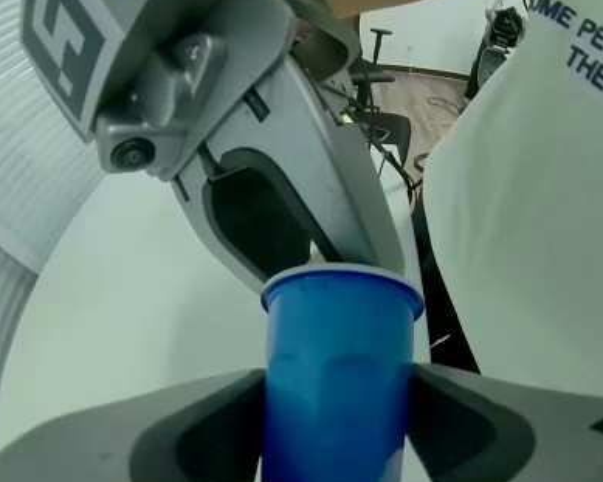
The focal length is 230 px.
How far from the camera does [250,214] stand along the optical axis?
0.407ft

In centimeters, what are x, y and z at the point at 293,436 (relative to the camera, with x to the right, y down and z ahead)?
(-0.5, 7.5, 7.4)

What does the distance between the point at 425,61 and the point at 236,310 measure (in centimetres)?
295.0

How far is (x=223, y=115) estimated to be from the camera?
2.93 inches

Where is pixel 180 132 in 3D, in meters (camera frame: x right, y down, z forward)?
(-0.049, -0.043, 0.086)

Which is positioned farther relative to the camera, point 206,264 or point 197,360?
point 206,264

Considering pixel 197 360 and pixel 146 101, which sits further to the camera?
pixel 197 360

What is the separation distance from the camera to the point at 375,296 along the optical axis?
88 millimetres

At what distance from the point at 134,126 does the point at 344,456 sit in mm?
145

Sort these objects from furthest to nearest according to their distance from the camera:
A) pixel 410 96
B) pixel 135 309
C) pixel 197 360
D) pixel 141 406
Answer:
pixel 410 96
pixel 135 309
pixel 197 360
pixel 141 406

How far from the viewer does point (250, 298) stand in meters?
0.230

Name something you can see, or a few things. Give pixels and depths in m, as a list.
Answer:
- blue cup (337, 399): 0.075 m

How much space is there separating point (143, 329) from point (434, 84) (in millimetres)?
2909

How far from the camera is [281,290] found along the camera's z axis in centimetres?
9.9

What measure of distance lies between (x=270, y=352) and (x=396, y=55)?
2876mm

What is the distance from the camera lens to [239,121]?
0.242 feet

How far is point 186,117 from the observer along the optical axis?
0.077 m

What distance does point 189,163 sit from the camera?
0.101m
